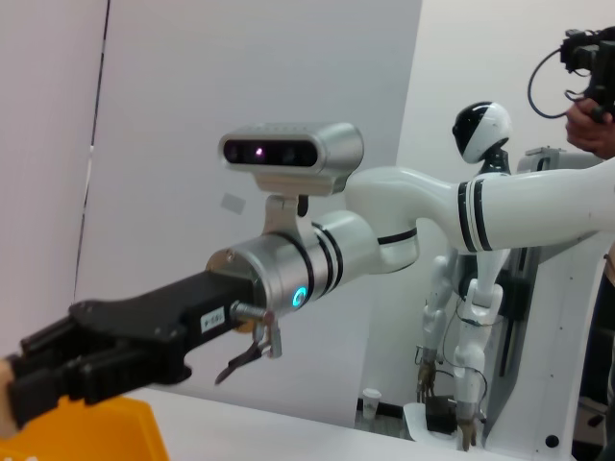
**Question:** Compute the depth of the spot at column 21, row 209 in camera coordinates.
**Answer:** Somewhere near 64.7cm.

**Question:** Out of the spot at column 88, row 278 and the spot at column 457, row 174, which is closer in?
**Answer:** I'd say the spot at column 88, row 278.

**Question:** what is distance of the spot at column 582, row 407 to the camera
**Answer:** Roughly 232.9cm.

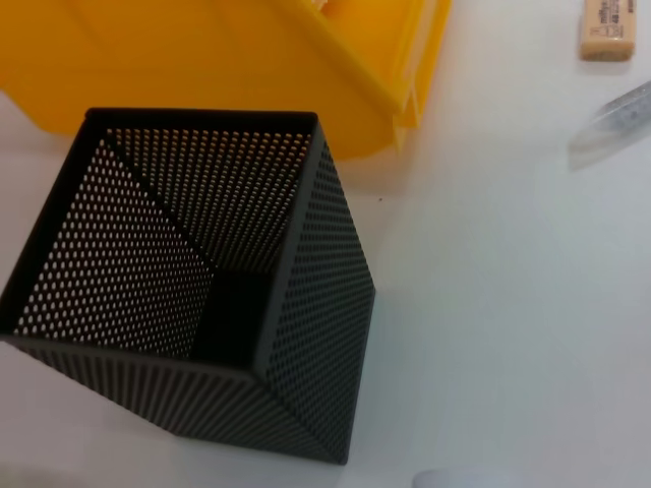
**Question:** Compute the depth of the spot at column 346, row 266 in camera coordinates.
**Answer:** Somewhere near 20.3cm.

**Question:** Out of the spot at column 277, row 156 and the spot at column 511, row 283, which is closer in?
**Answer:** I'd say the spot at column 277, row 156.

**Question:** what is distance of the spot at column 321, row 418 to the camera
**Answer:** Roughly 18.7cm.

